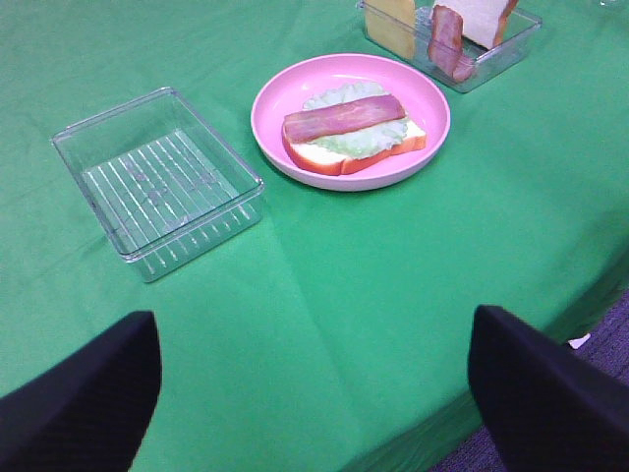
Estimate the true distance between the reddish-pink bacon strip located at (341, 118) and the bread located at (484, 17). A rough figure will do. Just about 0.26 m.
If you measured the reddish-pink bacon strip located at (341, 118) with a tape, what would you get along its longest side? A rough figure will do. around 0.13 m
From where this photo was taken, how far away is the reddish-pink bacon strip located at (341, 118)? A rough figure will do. The camera is 0.51 m from the reddish-pink bacon strip located at (341, 118).
